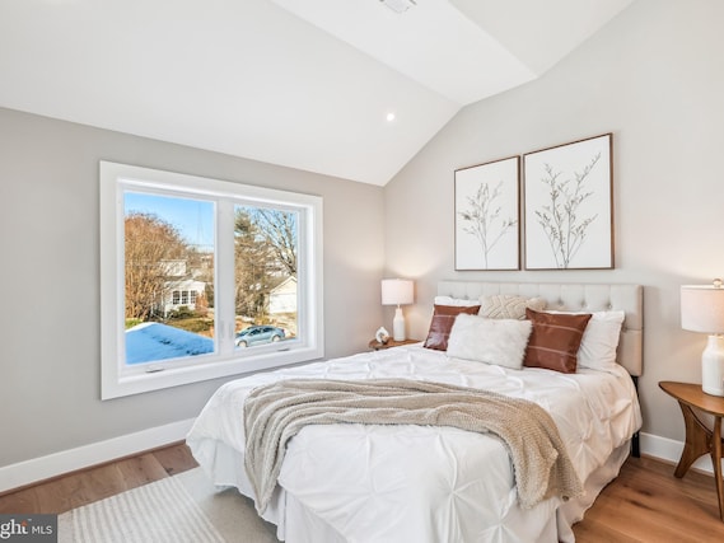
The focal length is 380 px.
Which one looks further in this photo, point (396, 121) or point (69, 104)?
point (396, 121)

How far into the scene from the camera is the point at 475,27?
250 cm

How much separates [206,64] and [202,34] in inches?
7.9

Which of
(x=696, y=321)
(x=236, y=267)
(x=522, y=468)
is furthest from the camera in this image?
(x=236, y=267)

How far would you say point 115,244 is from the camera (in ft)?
9.14

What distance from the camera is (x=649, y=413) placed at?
2.61 meters

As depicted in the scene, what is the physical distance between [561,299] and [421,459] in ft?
7.20

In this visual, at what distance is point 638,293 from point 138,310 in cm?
366

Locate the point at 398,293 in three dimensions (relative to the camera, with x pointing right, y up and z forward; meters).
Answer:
(0.39, -0.23, 4.01)

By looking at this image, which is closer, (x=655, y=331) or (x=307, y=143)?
(x=655, y=331)

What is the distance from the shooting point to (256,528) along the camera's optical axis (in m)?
1.99

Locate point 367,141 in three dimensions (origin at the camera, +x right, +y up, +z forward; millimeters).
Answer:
(55, 1283, 3782)

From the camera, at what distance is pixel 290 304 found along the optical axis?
396cm

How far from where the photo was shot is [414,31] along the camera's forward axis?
260 centimetres

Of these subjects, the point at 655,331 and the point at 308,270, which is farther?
the point at 308,270

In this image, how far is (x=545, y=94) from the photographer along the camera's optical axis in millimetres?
3120

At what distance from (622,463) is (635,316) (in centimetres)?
99

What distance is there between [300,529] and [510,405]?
1.07m

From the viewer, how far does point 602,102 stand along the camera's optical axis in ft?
9.21

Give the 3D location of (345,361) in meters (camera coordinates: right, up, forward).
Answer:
(-0.11, -0.64, 2.71)

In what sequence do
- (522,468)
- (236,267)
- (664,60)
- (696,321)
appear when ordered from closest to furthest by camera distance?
(522,468), (696,321), (664,60), (236,267)

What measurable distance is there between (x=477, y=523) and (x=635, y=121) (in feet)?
9.24

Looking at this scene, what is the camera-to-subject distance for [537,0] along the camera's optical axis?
2459mm
